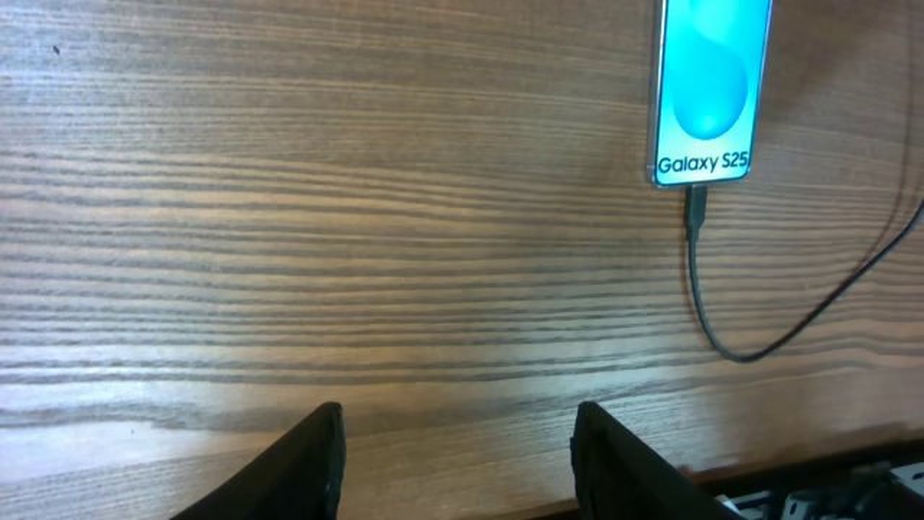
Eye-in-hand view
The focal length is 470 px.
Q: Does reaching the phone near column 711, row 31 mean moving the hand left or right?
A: right
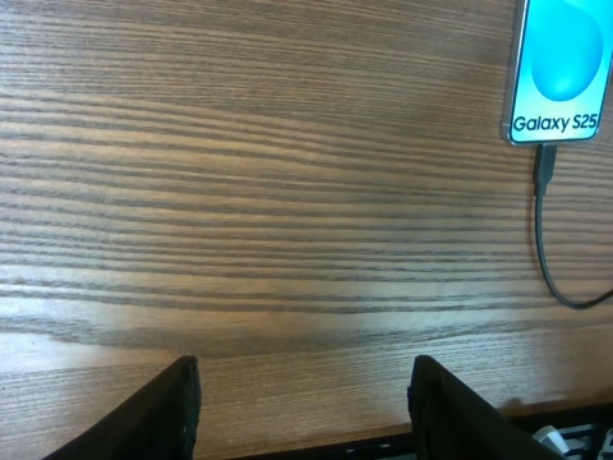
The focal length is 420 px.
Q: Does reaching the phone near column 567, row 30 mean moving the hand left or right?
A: right
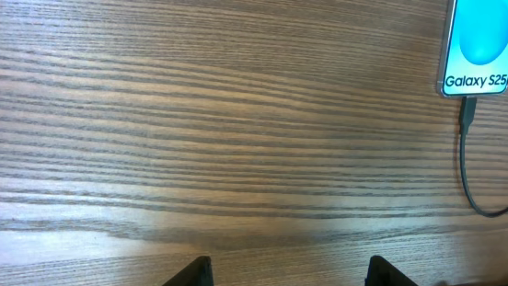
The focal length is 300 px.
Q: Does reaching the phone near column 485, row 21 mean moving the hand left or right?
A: right
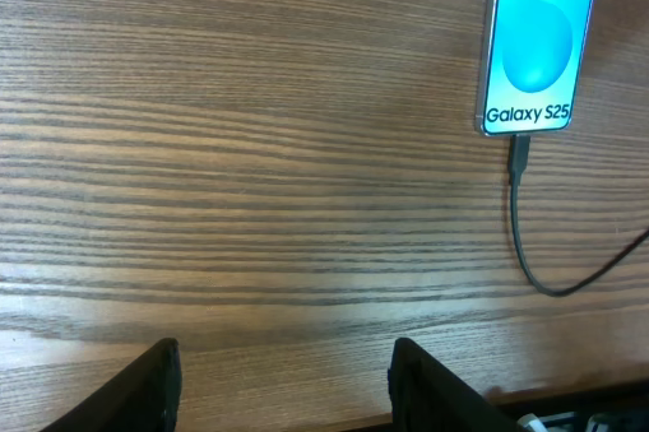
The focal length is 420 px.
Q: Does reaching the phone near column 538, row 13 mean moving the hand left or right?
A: right
